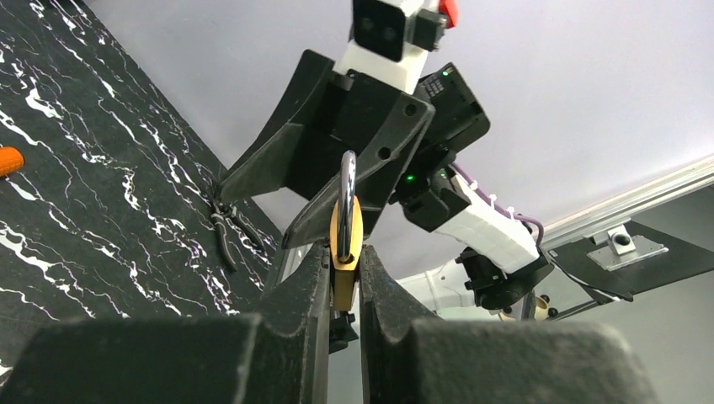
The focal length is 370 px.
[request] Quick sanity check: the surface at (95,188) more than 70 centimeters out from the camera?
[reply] no
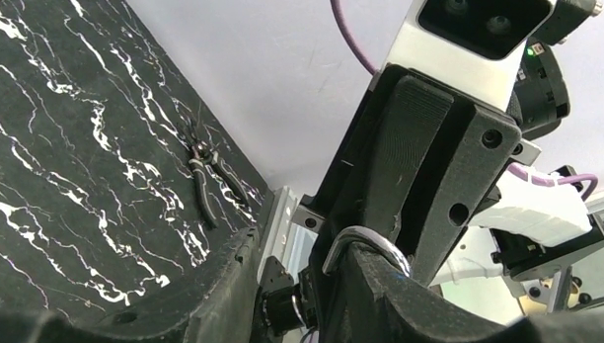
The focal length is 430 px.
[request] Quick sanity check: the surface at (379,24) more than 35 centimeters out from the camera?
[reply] yes
